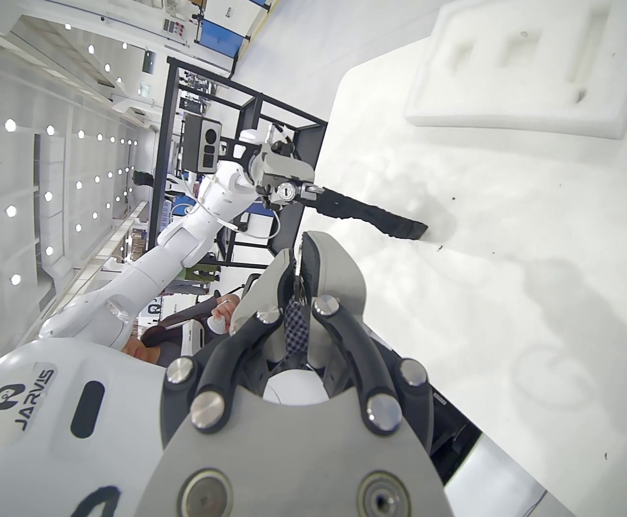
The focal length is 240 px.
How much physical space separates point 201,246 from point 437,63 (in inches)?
23.21

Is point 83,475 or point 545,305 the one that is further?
point 545,305

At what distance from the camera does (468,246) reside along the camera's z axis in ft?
1.15

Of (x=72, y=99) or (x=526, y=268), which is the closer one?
(x=526, y=268)

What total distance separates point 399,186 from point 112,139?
6.99 m

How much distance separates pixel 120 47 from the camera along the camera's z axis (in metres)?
4.50

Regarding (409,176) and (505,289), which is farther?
(409,176)

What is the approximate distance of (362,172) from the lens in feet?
1.87

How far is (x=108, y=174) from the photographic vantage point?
17.209 ft

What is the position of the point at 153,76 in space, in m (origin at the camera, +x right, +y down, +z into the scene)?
(-3.408, -3.912, 4.990)

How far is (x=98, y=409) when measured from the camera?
246 millimetres

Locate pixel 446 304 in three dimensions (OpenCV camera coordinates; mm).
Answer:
(230, 90, 368)

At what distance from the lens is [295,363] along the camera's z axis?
76.0 centimetres

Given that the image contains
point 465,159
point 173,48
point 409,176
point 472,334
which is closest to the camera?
point 472,334

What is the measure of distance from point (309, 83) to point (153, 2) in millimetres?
4788

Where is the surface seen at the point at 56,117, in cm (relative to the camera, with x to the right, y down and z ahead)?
(-438.7, -233.1, 373.9)

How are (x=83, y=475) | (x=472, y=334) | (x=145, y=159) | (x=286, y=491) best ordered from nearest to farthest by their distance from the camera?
(x=286, y=491), (x=83, y=475), (x=472, y=334), (x=145, y=159)

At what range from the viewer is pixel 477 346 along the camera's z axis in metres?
0.32

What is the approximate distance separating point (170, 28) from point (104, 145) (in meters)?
2.86

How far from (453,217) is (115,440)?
537 millimetres

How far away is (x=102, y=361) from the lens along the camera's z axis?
0.30m

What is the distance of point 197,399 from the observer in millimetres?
58

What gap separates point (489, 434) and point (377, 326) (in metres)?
0.24
